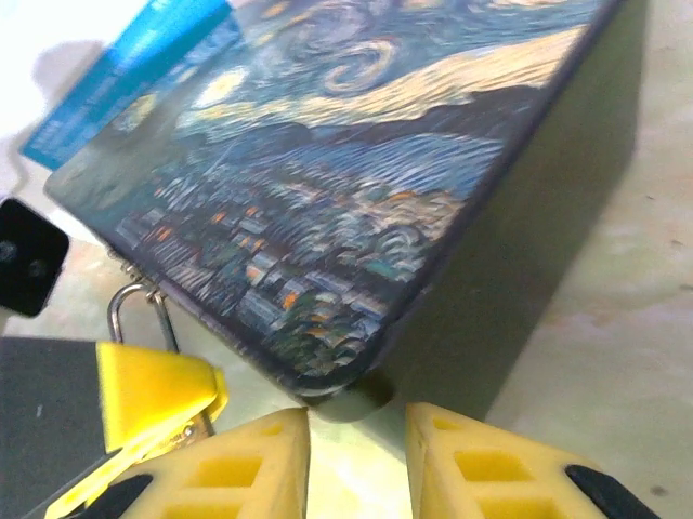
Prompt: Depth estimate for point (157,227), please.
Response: From the lens, point (157,227) is about 143 mm away.

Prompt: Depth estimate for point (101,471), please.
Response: From the lens, point (101,471) is about 127 mm away.

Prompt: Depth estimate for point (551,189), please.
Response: From the lens, point (551,189) is about 128 mm away.

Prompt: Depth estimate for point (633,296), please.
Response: From the lens, point (633,296) is about 162 mm away.

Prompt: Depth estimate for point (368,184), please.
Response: From the lens, point (368,184) is about 111 mm away.

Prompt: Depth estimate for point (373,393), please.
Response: From the lens, point (373,393) is about 88 mm away.

